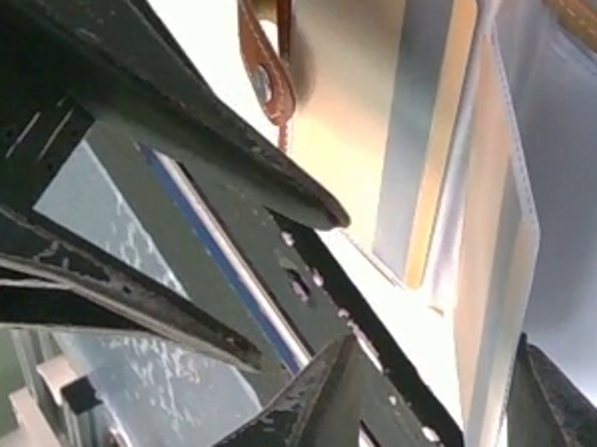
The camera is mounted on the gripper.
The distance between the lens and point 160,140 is 19.2 cm.
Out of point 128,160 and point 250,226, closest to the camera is point 250,226.
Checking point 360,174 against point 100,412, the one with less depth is point 360,174.
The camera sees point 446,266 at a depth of 21.0 cm.
